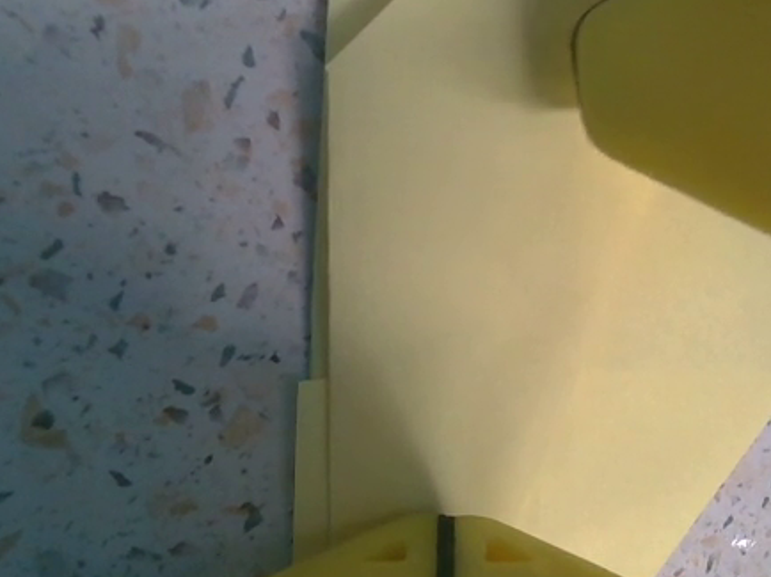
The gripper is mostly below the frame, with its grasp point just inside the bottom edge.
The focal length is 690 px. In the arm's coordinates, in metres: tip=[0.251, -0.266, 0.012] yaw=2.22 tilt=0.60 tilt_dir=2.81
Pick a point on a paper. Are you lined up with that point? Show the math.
Paper: at (565, 347)
Spot straight below the gripper: (436, 545)
Offset right in the image ≈ 0.020 m
Offset up in the image ≈ 0.026 m
Image right, in the arm's axes = (cos(yaw), sin(yaw)) = (cos(2.22), sin(2.22)) = (-0.605, 0.797)
Image up, in the arm's axes = (-sin(yaw), cos(yaw)) = (-0.797, -0.605)
Move = offset right * image right + offset up * image up = 0.020 * (-0.605, 0.797) + 0.026 * (-0.797, -0.605) = (-0.033, 0.000) m
New position = tip + move = (0.251, -0.266) + (-0.033, 0.000) = (0.218, -0.266) m
Length of the move = sqrt((-0.033)^2 + 0.000^2) = 0.033 m
Lined up (within 0.02 m)? 0.033 >= 0.02, so no
